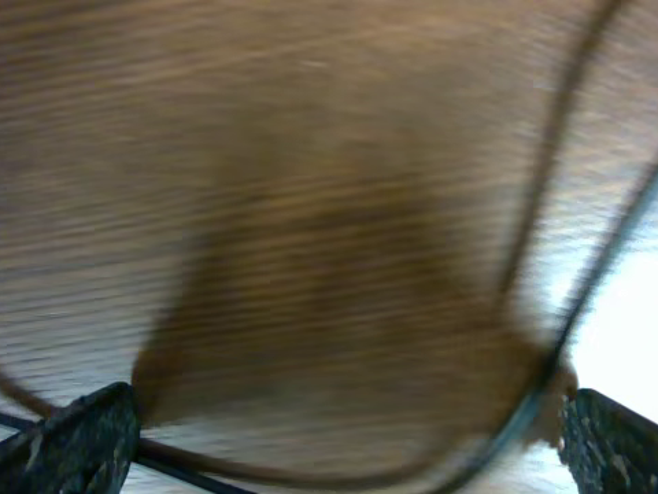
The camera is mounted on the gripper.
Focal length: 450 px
> What is the distance between the camera and the spot at (417, 292)? Tell me briefly.
Around 9.1 cm.
> The spot at (462, 413) — depth? Tell me briefly.
Somewhere near 9.6 cm.
> Guess how far the spot at (230, 120) is from the lens. Tell me briefly.
Estimated at 8.7 cm.
> How far apart are the spot at (152, 287) and the spot at (417, 292) in real space, point to point? Tell me briefly.
About 5.5 cm apart.
